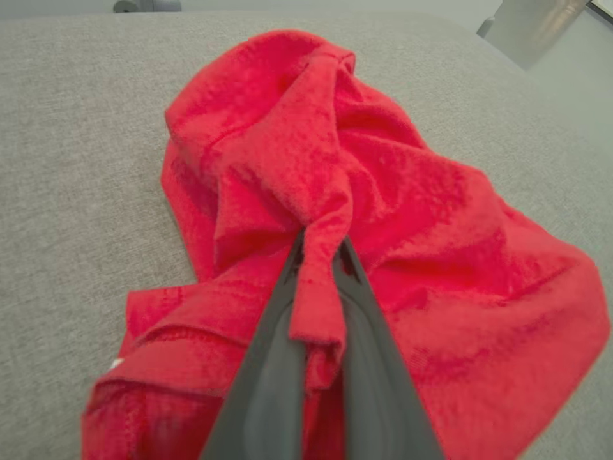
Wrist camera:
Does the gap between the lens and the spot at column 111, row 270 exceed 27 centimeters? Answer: no
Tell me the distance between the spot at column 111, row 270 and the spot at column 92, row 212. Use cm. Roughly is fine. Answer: 3 centimeters
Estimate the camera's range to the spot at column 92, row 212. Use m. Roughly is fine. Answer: 0.14 meters
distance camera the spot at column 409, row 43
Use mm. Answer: 356 millimeters
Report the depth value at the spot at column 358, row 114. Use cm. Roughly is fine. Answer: 11 centimeters
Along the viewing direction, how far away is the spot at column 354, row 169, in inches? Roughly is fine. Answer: 4 inches
